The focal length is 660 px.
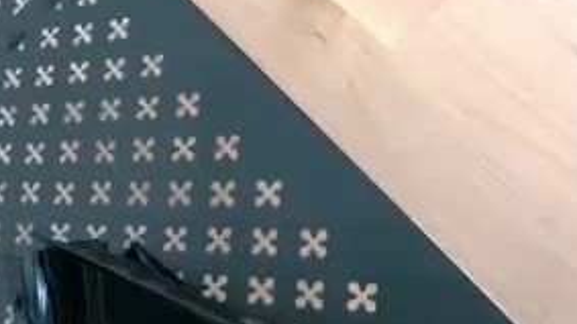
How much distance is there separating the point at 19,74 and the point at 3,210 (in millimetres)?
40

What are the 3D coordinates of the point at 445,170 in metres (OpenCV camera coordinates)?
(0.065, 0.005, 0.298)

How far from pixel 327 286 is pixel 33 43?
0.358 ft

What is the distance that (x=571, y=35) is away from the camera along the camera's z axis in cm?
30.2

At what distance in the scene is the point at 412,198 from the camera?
0.298 m

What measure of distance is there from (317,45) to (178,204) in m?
0.185

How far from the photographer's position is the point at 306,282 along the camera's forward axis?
147mm

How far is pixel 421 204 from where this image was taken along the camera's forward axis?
297 mm

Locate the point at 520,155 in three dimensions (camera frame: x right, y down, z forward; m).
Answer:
(0.094, -0.001, 0.293)

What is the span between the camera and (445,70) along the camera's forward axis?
310mm

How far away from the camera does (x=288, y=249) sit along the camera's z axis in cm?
15.0

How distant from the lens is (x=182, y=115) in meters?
0.166

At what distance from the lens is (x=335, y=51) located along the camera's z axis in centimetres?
32.5

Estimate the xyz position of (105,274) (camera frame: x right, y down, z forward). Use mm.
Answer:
(-39, 24, 136)

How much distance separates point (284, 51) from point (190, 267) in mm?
195

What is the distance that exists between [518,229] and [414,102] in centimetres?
7.0

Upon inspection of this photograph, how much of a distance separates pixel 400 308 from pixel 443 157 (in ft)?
0.551

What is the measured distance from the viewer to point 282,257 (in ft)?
0.490
